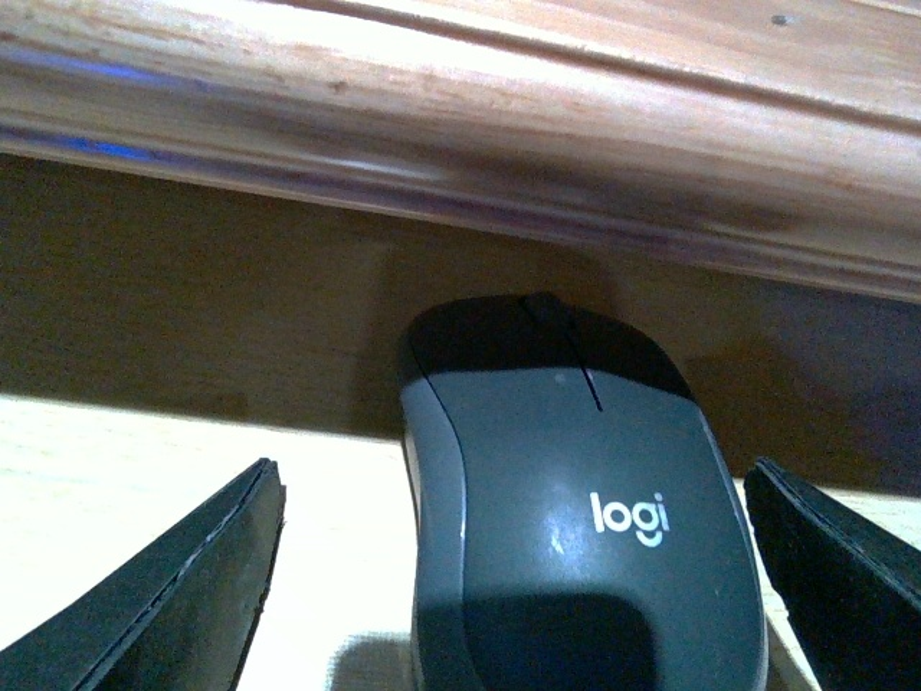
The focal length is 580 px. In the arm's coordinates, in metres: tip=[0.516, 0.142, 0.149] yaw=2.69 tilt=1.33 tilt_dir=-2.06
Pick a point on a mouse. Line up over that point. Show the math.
Mouse: pixel (576, 504)
Where the gripper would land: (505, 480)
Offset right in the picture ≈ 0.009 m
Offset up in the picture ≈ -0.009 m
Picture right, in the arm's axes = (cos(yaw), sin(yaw)) = (cos(2.69), sin(2.69)) = (-0.900, 0.436)
Picture up, in the arm's axes = (-sin(yaw), cos(yaw)) = (-0.436, -0.900)
Move = offset right × picture right + offset up × picture up = 0.009 × (-0.900, 0.436) + (-0.009) × (-0.436, -0.900) = (-0.004, 0.012) m
New position = tip + move = (0.516, 0.142) + (-0.004, 0.012) = (0.512, 0.154) m
Distance to move = √((-0.004)² + 0.012²) = 0.013 m
Lined up before moving (within 0.02 m)? 0.013 < 0.02, so yes
